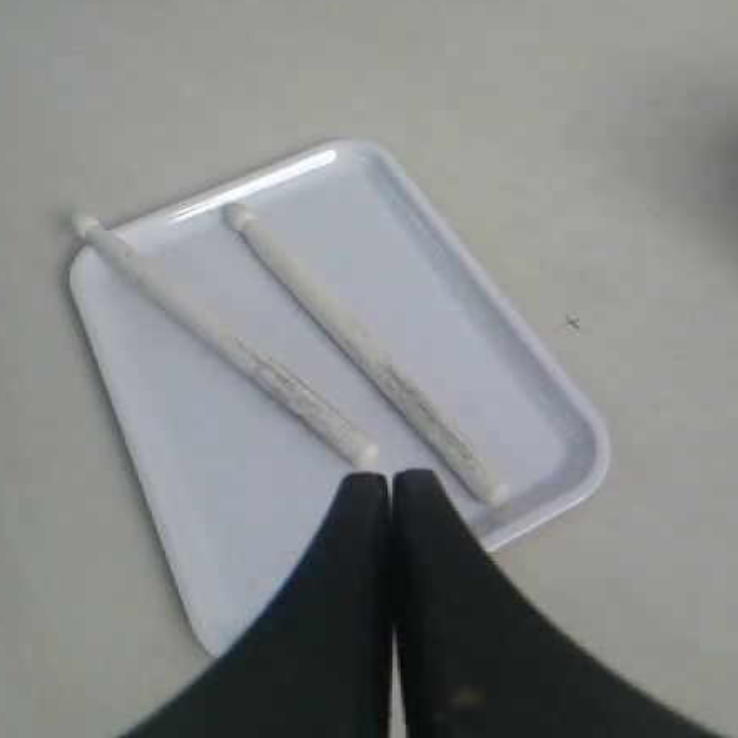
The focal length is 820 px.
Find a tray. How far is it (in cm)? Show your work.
Location: (196, 490)
Edges: (126, 442), (506, 301)
Span in pixels = √((506 - 126)² + (442 - 301)²) = 405 px
True span ≈ 20.1 cm
Distance from the camera = focal length × true span / span in pixels = 820 × 20.1 / 405 = 40.7 cm
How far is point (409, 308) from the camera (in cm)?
43.2
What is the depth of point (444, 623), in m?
0.077
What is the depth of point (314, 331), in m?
0.429
